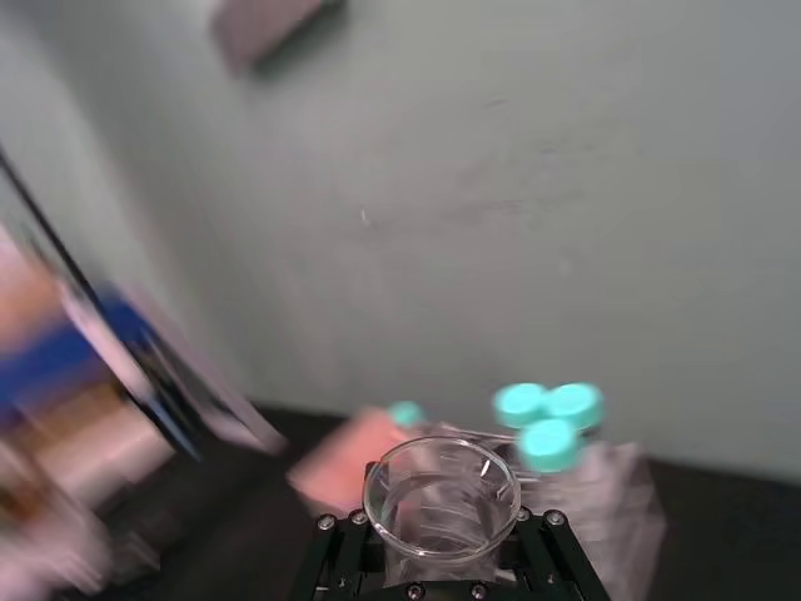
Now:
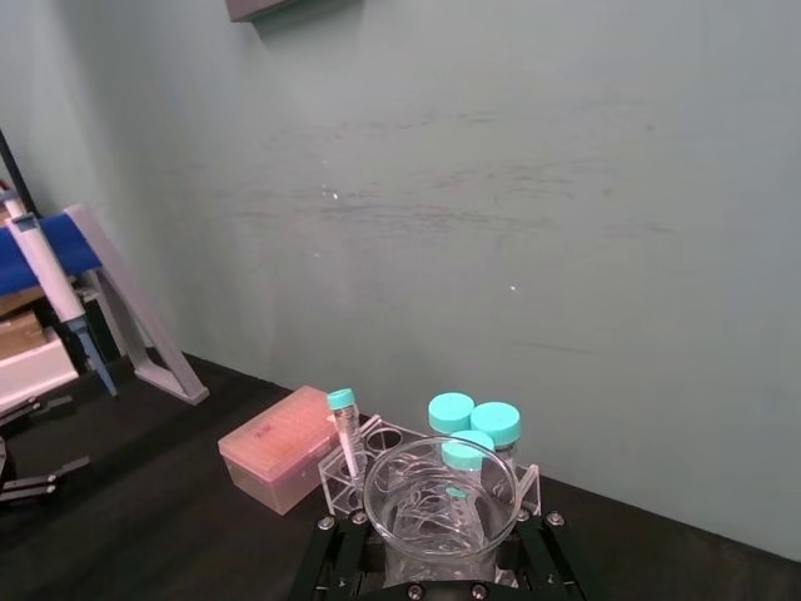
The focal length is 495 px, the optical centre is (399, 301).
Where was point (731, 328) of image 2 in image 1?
[751, 332]
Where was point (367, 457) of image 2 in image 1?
hidden
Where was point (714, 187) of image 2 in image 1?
[746, 183]
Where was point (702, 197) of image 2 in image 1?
[733, 193]
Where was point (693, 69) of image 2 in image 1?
[737, 56]
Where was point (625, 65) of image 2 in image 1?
[663, 49]
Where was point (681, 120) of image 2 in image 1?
[718, 111]
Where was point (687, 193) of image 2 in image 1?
[718, 188]
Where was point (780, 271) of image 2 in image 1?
out of view
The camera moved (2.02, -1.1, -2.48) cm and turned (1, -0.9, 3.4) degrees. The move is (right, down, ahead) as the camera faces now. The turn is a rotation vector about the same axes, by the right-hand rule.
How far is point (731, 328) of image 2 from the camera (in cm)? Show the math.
Same point in image 1: (751, 332)
Lens distortion: small
With the camera's turn undone = (751, 332) rotated by (-1, 0.9, -3.4) degrees = (765, 320)
Disparity in x = 765 − 731 = 34 px
Pixels from centre = 765 − 399 = 366 px
Depth = (focal length × move right − pixels from centre × move ahead) / disparity = (495 × 2.02 − 366 × (-2.48)) / 34 = (999.9 − (-907.68)) / 34 = 1907.58 / 34 = 56.1 cm
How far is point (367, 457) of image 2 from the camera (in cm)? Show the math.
Same point in image 1: hidden, so can't triangulate
Estimated depth ≈ 40.7 cm
